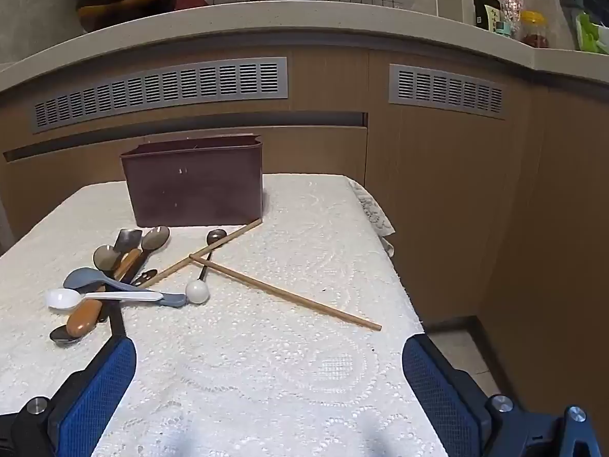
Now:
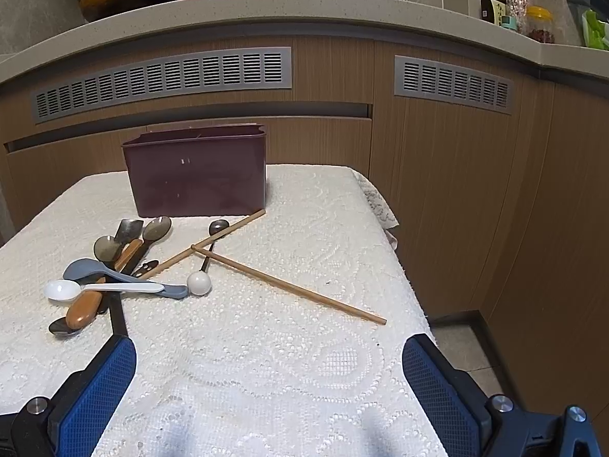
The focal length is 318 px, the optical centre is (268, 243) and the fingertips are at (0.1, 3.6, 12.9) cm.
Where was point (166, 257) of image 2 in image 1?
[164, 266]
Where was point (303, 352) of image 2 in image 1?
[299, 357]
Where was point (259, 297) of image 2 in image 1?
[256, 305]
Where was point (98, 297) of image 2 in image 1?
[98, 305]
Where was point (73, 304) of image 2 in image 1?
[73, 312]
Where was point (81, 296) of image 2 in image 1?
[81, 304]
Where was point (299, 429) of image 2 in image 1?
[295, 433]
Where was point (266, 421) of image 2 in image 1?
[263, 425]
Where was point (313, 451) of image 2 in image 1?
[309, 453]
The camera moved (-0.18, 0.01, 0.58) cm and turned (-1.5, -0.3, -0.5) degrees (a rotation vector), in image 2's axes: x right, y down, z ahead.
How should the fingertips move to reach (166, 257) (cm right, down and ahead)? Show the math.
In image 1: (164, 266)
Lens distortion: small
Without the rotation = (164, 266) rotated by (1.5, 0.3, 0.5) degrees = (166, 257)
Disparity in x = 166 − 166 = 0 px, too small to triangulate
Estimated depth ≈ 33.2 cm
Right of the camera ≈ -11.1 cm
Down from the camera ≈ 1.6 cm
From the fingertips = (right, down, depth) − fingertips = (-11.1, 1.6, 33.2) − (0.1, 3.6, 12.9) = (-11.2, -2.0, 20.3) cm
If I closed now, would that point be between the fingertips? no
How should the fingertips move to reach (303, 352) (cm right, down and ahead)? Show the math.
In image 1: (299, 357)
Lens distortion: small
Without the rotation = (299, 357) rotated by (1.5, 0.3, 0.5) degrees = (299, 348)
Disparity in x = 299 − 303 = -4 px, too small to triangulate
Estimated depth ≈ 21.9 cm
Right of the camera ≈ 2.5 cm
Down from the camera ≈ 7.9 cm
From the fingertips = (right, down, depth) − fingertips = (2.5, 7.9, 21.9) − (0.1, 3.6, 12.9) = (2.4, 4.3, 9.0) cm
If I closed now, would that point be between the fingertips? no
